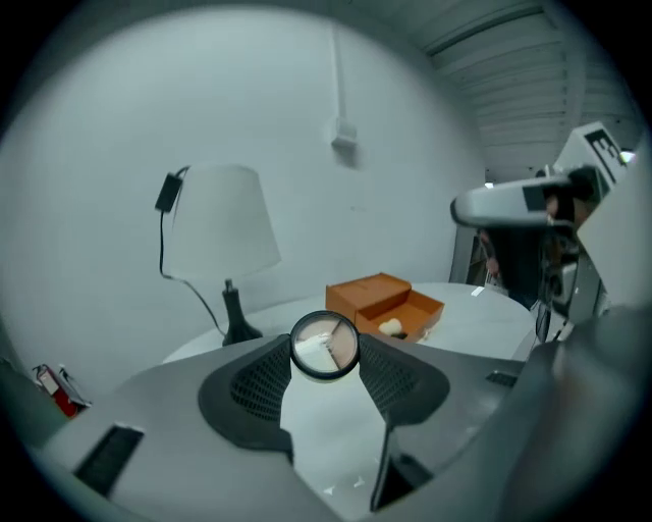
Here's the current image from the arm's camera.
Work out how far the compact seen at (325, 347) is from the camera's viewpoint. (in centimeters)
9.4
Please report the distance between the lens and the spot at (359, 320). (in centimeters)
33.9
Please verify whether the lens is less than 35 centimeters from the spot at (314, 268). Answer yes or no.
no
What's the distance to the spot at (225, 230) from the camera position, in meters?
0.198
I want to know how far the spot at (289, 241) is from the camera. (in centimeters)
47.6
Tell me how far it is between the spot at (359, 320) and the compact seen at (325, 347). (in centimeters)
27.0
